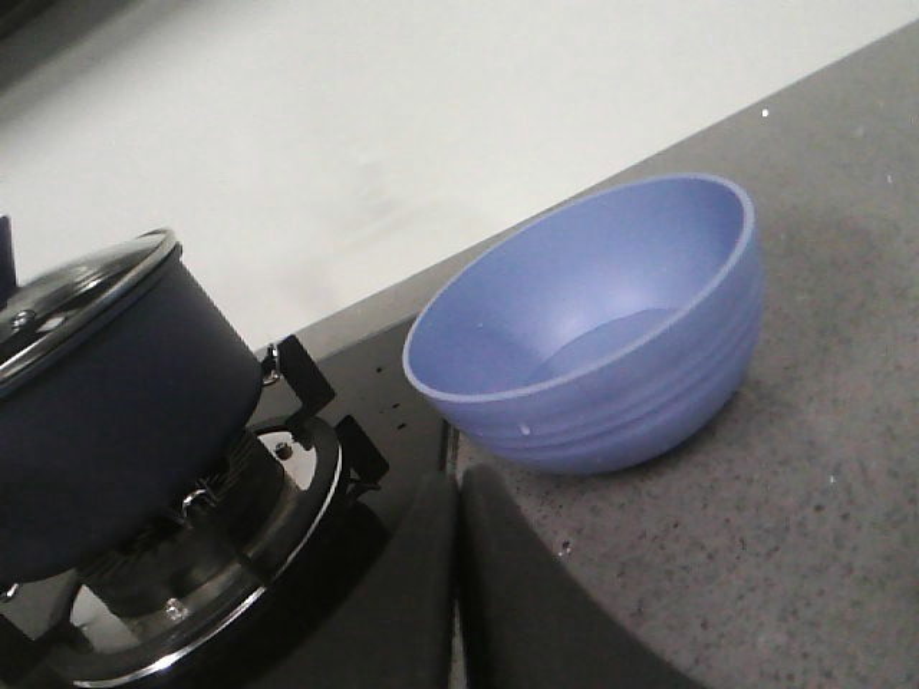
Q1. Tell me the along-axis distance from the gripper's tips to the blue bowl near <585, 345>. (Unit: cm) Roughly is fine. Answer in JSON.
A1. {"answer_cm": 22}

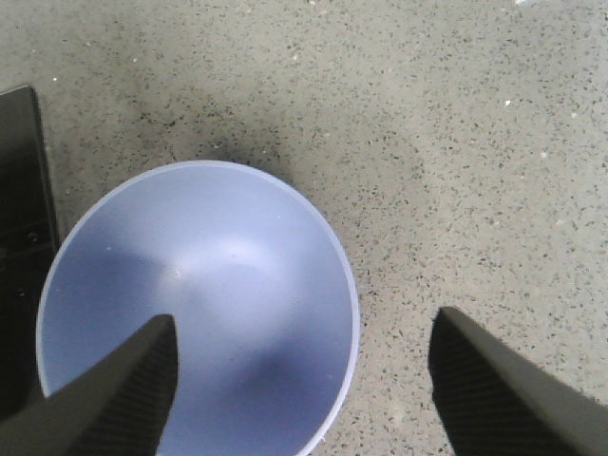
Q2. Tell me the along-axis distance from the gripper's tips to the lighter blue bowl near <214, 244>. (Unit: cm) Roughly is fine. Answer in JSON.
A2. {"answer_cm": 16}

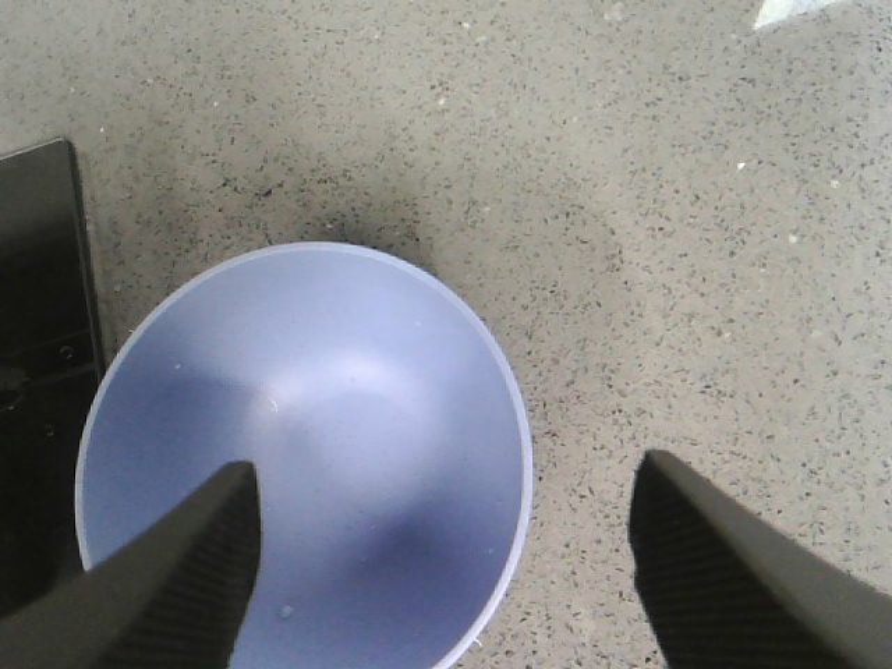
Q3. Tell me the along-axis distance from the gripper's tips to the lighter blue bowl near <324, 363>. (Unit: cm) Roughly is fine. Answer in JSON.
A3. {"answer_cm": 16}

